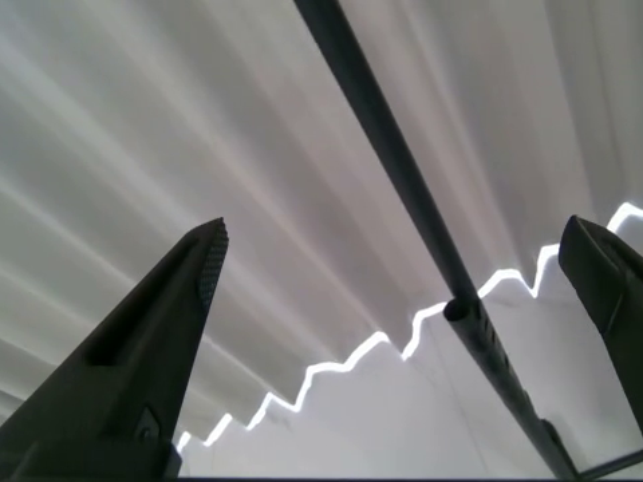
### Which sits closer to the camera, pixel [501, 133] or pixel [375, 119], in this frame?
pixel [375, 119]

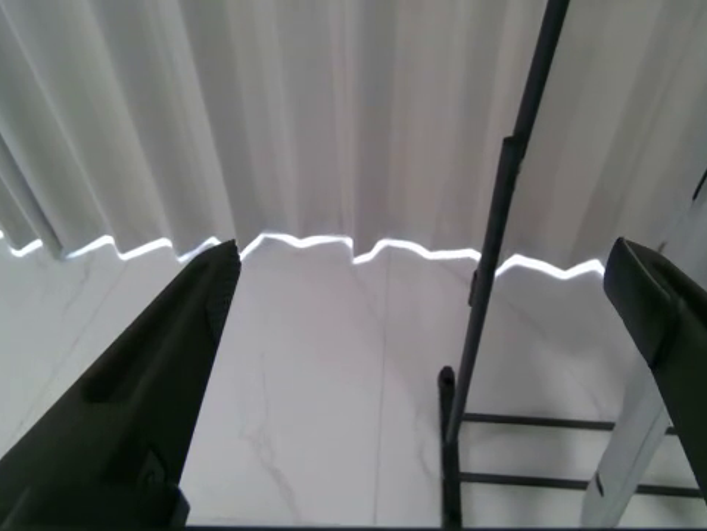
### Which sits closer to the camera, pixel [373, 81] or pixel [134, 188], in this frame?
pixel [373, 81]

